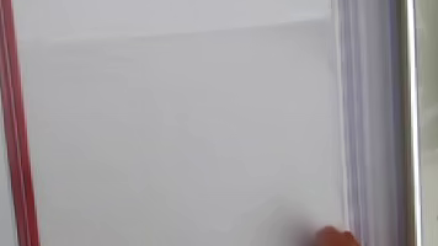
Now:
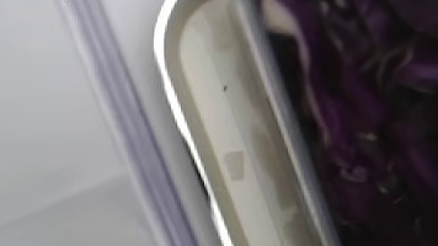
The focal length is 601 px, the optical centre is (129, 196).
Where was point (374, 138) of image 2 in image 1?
out of view
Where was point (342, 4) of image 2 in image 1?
out of view
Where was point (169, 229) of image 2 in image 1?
[351, 78]
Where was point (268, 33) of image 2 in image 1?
out of view
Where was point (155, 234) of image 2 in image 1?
[339, 78]
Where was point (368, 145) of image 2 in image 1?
out of view
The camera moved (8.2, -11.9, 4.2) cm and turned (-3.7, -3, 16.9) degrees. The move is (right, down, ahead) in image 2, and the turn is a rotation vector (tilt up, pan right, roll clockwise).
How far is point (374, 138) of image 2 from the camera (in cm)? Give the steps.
In image 1: out of view, so can't triangulate
Estimated depth ≈ 20.4 cm
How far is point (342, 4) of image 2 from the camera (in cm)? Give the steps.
In image 1: out of view, so can't triangulate
Estimated depth ≈ 20.9 cm
